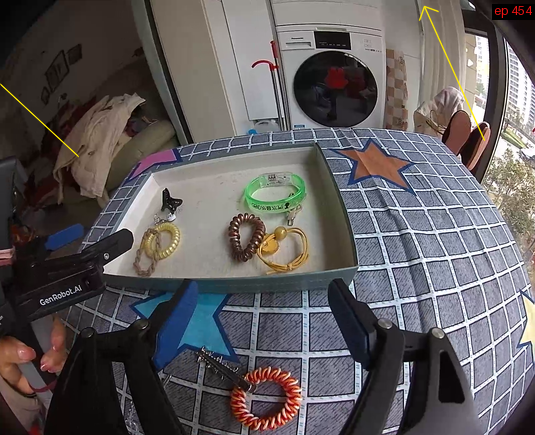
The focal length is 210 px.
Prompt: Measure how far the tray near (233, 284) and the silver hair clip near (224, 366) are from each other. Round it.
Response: 7 cm.

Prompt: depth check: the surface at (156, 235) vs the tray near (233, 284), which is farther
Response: The surface at (156, 235).

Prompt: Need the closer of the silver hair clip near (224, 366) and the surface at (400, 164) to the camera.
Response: The silver hair clip near (224, 366).

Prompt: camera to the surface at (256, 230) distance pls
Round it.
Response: 20 cm.

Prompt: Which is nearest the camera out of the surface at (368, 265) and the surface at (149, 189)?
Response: The surface at (368, 265).

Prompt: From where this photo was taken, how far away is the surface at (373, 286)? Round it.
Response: 17 cm.

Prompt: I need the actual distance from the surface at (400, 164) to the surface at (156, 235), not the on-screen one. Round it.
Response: 38 cm.

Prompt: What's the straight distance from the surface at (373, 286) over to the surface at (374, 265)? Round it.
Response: 2 cm.

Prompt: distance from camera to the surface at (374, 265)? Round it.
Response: 18 cm.

